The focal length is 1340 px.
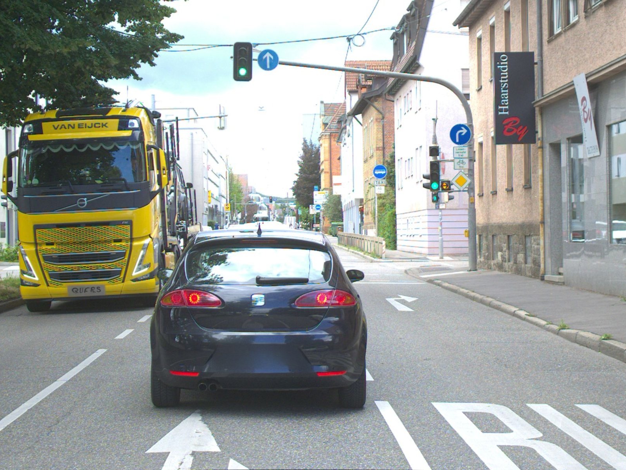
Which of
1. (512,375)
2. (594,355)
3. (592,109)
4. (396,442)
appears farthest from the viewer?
(592,109)

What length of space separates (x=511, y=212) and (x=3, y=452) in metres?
27.0

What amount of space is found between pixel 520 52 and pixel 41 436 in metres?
25.9

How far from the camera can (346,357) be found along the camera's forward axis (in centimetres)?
1010

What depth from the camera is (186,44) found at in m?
26.6

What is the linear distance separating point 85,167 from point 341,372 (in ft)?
54.7

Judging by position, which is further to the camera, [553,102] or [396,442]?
[553,102]

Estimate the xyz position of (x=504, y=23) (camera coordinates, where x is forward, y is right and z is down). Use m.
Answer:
(35.73, 5.09, -5.59)

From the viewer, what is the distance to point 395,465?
8490 mm

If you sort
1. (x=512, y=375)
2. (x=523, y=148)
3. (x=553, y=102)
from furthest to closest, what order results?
1. (x=523, y=148)
2. (x=553, y=102)
3. (x=512, y=375)

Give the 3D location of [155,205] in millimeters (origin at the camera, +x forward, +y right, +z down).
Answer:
(23979, -2821, -518)

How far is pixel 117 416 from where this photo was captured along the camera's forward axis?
10620 mm

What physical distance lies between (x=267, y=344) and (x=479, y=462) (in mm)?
2013

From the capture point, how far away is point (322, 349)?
997 centimetres

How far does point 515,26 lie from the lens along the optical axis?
34.1 metres

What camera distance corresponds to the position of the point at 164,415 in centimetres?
1049

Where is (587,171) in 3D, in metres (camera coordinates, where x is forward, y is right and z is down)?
(26.98, 5.52, -1.26)

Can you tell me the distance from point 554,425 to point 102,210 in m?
14.8

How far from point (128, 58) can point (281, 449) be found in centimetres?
1836

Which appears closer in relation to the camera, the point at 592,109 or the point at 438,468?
the point at 438,468

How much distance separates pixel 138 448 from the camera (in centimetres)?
905

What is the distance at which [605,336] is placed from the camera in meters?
16.9

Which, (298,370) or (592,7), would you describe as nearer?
(298,370)
